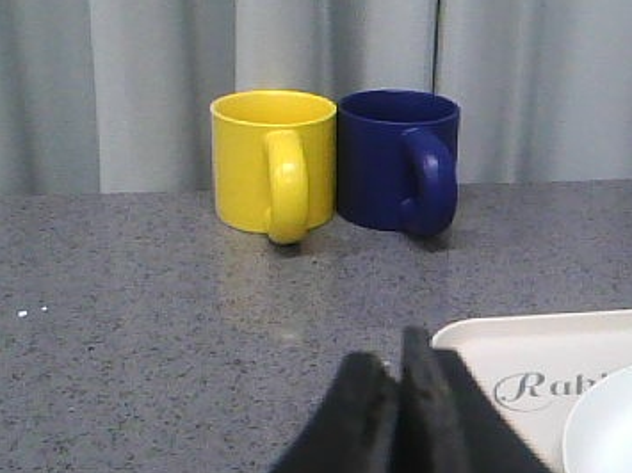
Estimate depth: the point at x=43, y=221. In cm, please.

The point at x=43, y=221 sits about 64.3 centimetres away.

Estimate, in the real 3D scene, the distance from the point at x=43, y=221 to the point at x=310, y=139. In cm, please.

Somewhere around 20.3 centimetres.

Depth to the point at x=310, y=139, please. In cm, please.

About 59.0 centimetres.

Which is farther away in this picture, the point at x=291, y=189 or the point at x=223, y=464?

The point at x=291, y=189 is the more distant one.

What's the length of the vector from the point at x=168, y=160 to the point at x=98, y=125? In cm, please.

My estimate is 5.7 centimetres.

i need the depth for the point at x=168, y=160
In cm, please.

Its depth is about 68.9 centimetres.

